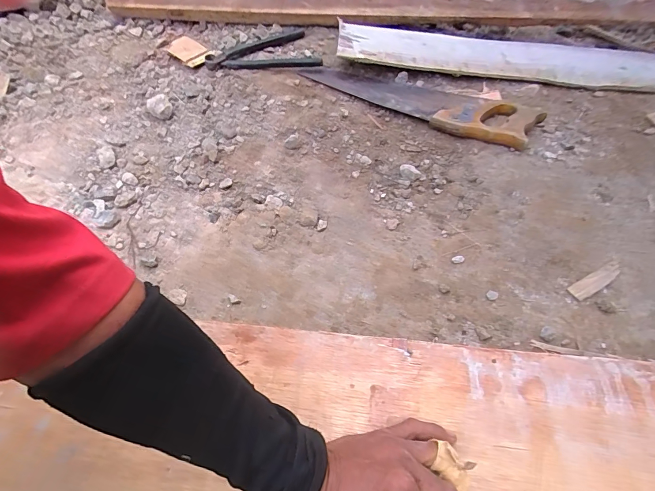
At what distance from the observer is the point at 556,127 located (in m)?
0.66

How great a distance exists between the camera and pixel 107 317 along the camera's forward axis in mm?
206

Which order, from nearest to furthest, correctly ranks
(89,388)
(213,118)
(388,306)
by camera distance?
(89,388), (388,306), (213,118)

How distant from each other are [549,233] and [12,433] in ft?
2.34

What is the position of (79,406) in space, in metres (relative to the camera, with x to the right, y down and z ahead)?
(-0.158, 0.103, 0.223)

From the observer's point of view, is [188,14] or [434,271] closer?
[434,271]

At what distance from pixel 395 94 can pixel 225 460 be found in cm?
67.2

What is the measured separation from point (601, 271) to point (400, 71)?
524mm

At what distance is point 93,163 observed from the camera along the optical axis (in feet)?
2.12

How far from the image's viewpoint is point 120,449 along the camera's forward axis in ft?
1.12

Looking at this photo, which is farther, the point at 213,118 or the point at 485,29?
the point at 485,29

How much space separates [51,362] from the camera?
196 mm

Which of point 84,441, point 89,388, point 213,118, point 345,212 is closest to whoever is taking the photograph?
point 89,388

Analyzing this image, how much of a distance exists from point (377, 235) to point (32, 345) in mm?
429

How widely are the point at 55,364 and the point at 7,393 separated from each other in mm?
277

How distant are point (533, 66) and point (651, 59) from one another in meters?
0.29

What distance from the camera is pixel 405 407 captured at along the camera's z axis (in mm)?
360

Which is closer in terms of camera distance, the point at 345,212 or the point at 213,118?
the point at 345,212

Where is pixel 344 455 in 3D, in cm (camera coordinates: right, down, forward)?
(1.4, 17.9, 29.9)

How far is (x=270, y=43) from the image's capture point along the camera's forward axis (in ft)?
2.79

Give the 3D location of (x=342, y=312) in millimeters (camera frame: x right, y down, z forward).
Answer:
(21, 91, 474)

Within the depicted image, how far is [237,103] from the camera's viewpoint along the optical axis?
0.73 m

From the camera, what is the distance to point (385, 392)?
368 millimetres
